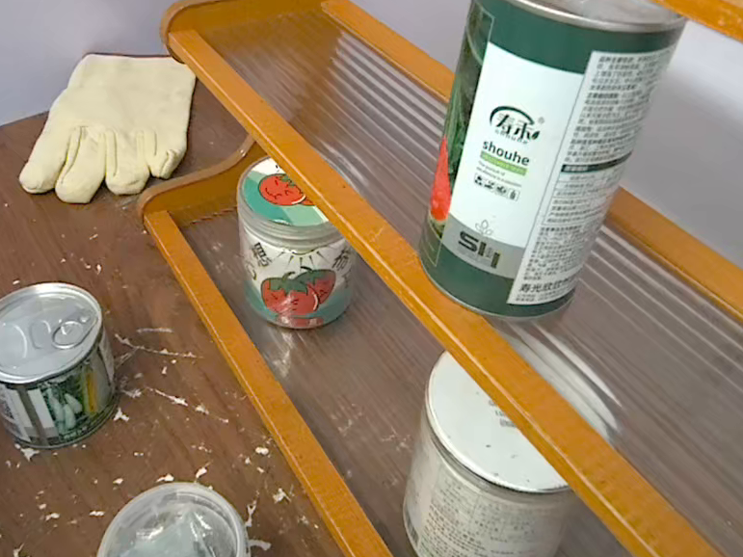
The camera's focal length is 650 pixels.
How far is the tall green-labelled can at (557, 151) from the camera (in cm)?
23.6
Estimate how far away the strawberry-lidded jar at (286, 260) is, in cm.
45.1
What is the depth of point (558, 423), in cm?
24.0
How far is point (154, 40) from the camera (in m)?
0.771
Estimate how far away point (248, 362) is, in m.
0.433
